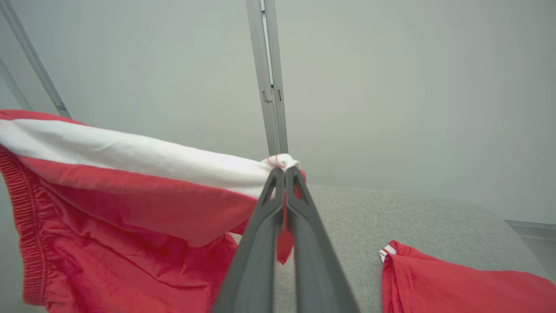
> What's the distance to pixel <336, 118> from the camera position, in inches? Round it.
26 inches
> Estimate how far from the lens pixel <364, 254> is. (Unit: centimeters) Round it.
31 centimeters
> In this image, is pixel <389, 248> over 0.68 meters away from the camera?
nope
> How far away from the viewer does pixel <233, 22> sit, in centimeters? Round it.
60 centimeters
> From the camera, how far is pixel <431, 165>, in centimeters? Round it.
66 centimeters
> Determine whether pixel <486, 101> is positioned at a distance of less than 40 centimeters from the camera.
nope
